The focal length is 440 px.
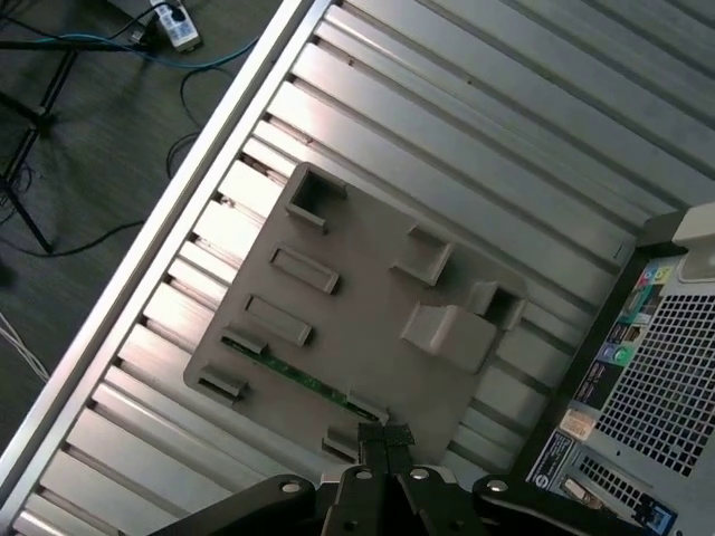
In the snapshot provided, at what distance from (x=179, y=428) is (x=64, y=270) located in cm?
104.1

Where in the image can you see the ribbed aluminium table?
(469, 124)

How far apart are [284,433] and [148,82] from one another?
118.4cm

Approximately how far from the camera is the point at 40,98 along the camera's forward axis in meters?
1.164

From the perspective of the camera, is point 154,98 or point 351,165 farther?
point 154,98

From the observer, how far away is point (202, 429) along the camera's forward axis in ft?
1.185

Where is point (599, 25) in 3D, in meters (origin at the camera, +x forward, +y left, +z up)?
(0.383, -0.214, 0.219)

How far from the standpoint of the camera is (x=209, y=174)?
1.210 feet

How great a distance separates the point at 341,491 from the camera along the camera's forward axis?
0.354ft

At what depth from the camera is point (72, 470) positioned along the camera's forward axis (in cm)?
35.6

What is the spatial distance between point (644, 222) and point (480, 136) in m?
0.159

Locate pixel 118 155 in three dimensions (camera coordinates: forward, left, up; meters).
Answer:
(1.189, 0.641, 0.322)

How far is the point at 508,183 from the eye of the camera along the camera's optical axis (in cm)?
37.6

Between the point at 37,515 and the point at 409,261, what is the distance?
0.364 meters

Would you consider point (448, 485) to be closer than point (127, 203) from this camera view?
Yes

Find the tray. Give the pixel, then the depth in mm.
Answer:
[369,302], 362 mm

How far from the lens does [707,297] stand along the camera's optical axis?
0.284m

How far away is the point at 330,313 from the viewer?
1.181ft

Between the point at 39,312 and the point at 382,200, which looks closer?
the point at 382,200
